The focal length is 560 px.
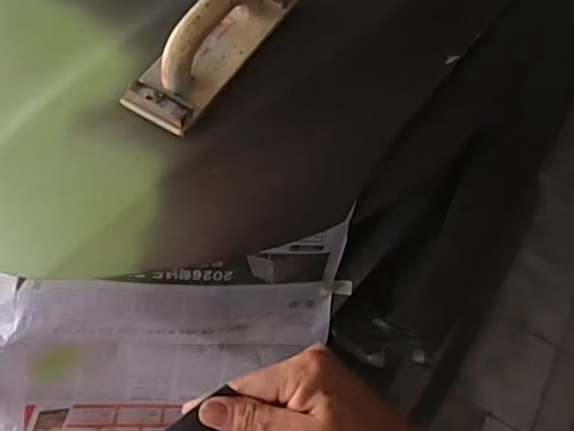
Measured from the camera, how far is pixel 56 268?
602 millimetres

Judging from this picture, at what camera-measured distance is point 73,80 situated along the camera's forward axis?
2.025 ft

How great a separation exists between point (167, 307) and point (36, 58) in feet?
1.104

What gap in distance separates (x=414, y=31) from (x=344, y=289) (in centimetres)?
35.5

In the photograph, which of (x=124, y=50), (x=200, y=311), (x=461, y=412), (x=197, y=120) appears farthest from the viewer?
(x=461, y=412)

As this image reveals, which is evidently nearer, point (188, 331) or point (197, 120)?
point (197, 120)

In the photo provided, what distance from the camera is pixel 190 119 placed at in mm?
574

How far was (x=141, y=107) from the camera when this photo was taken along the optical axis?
574mm

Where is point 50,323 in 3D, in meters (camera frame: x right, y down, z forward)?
(-0.282, 0.125, 0.698)

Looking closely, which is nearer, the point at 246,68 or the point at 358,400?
the point at 358,400

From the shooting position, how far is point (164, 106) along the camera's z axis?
0.565m

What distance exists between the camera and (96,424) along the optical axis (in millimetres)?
772

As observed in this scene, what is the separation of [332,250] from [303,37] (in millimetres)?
278

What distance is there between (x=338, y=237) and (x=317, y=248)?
31 mm

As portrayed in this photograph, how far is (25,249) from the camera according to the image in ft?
1.965

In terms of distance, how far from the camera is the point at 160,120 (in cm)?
56.9

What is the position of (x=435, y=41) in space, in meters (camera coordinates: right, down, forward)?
(0.188, -0.220, 0.679)

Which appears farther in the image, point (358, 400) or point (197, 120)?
point (197, 120)

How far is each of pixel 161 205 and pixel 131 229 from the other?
0.040 meters

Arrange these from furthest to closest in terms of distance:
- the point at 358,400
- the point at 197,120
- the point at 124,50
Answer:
1. the point at 124,50
2. the point at 197,120
3. the point at 358,400

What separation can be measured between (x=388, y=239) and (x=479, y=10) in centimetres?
32.8

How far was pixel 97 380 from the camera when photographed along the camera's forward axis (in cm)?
75.8

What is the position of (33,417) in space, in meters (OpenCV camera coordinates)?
(-0.322, 0.253, 0.758)
